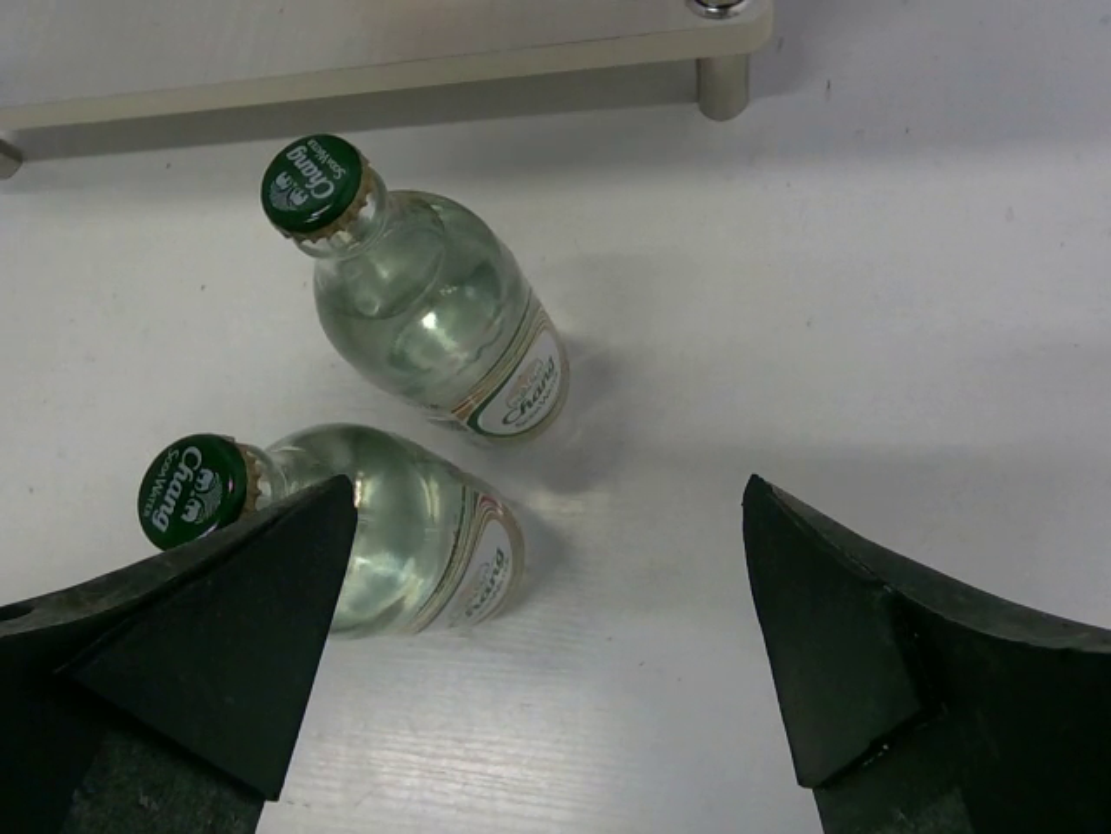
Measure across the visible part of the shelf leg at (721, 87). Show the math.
Physical size ≈ 2.3 cm
Edge pixels: (699, 89), (749, 86)
Apparent size = √((749 − 699)² + (89 − 86)²) = 50 px
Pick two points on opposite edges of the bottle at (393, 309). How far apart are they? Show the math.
Physical size ≈ 5.8 cm
Edge pixels: (345, 358), (482, 221)
Apparent size = √((482 − 345)² + (358 − 221)²) = 194 px
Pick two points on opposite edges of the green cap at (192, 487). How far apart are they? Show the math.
Physical size ≈ 2.5 cm
Edge pixels: (138, 509), (245, 466)
Apparent size = √((245 − 138)² + (509 − 466)²) = 115 px
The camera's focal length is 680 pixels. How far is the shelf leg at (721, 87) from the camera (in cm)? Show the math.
Distance from the camera = focal length × physical size ÷ apparent size = 680 × 2.3 ÷ 50 = 31.3 cm
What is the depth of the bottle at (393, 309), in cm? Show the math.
Distance from the camera = focal length × physical size ÷ apparent size = 680 × 5.8 ÷ 194 = 20.3 cm
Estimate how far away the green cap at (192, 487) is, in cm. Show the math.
Distance from the camera = focal length × physical size ÷ apparent size = 680 × 2.5 ÷ 115 = 14.8 cm
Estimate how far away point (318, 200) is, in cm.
15.9
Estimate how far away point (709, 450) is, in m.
0.29
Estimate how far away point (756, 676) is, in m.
0.26
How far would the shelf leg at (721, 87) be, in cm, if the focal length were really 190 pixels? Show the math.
Distance from the camera = focal length × physical size ÷ apparent size = 190 × 2.3 ÷ 50 = 8.7 cm
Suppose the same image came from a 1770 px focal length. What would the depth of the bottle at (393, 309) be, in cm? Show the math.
Distance from the camera = focal length × physical size ÷ apparent size = 1770 × 5.8 ÷ 194 = 52.9 cm
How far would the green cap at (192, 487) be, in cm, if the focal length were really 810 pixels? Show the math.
Distance from the camera = focal length × physical size ÷ apparent size = 810 × 2.5 ÷ 115 = 17.6 cm
